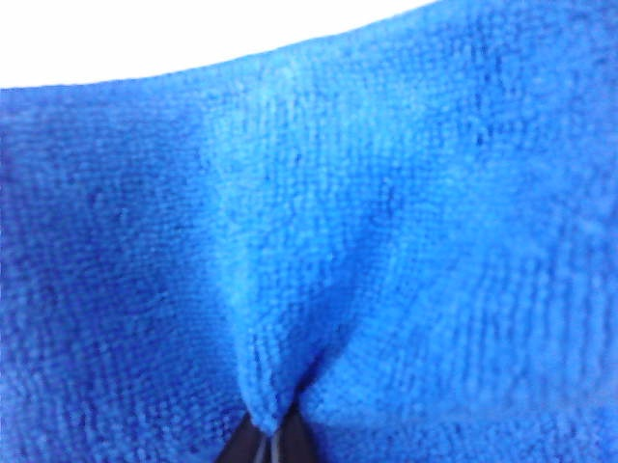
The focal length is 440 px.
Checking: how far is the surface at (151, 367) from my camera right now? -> I'd estimate 0.094 m.
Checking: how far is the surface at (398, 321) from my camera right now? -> I'd estimate 0.091 m.
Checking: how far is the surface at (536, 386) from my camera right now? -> I'd estimate 0.083 m.
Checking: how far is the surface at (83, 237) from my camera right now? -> I'd estimate 0.094 m.
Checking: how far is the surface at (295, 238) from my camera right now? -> I'd estimate 0.090 m.
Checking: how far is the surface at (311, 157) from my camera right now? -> I'd estimate 0.091 m.
